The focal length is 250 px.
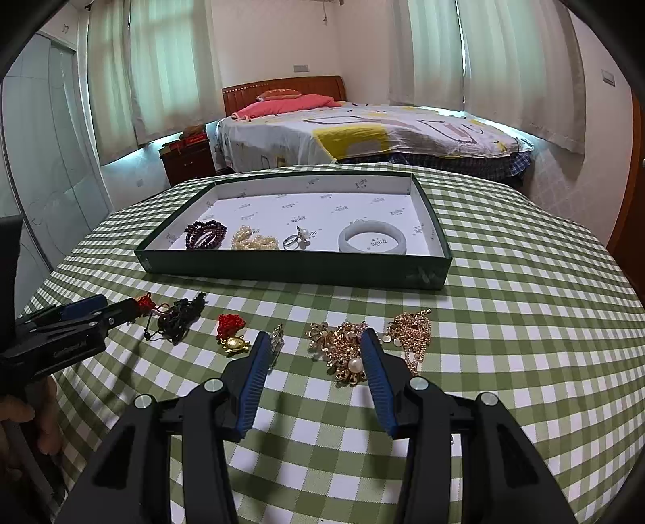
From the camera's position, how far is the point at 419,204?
10.85 inches

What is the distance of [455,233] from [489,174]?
959 millimetres

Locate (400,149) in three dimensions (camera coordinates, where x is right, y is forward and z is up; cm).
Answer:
(24.1, 59.8, 35.8)

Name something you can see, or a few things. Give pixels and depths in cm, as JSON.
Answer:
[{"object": "tray", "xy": [298, 270], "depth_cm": 20.3}]

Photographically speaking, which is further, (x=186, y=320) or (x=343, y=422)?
(x=186, y=320)

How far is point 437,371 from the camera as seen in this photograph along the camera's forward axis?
13.7 cm

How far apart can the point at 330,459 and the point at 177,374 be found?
12.2cm

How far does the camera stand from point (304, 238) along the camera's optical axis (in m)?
0.26

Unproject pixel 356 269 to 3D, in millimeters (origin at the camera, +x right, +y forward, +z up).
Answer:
(33, 191, 6)

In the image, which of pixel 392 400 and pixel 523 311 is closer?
pixel 392 400

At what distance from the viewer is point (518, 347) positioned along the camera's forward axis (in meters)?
0.13

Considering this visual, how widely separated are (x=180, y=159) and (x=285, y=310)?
215.7 centimetres

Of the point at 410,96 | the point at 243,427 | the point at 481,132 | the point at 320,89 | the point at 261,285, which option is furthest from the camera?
the point at 320,89

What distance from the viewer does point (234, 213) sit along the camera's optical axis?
0.34 metres

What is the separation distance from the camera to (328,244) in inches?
9.99

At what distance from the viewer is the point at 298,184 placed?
1.182ft

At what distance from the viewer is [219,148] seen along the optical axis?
81.03 inches

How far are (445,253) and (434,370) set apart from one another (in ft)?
0.31
